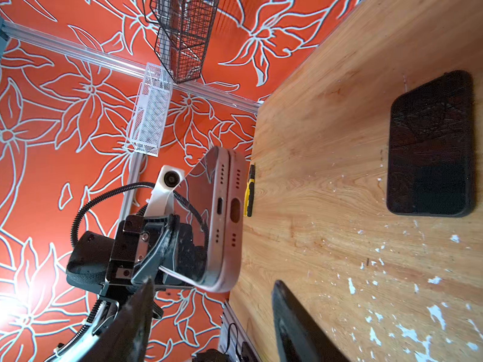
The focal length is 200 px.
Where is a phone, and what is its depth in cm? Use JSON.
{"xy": [431, 159], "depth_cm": 22.7}
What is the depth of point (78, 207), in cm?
69.7
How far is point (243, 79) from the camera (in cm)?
73.5
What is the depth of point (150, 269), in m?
0.193
